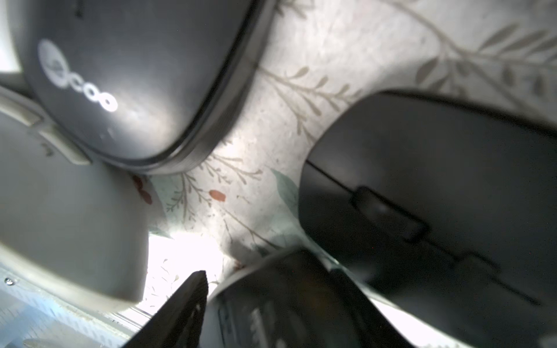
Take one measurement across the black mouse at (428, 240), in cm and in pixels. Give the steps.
Actual span ≈ 6.0 cm
Edge pixels: (428, 95), (428, 322)
Span in the image = 322 - 95 = 227 px
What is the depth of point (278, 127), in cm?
7.1
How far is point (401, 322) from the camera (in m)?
0.097
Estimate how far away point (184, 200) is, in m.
0.098
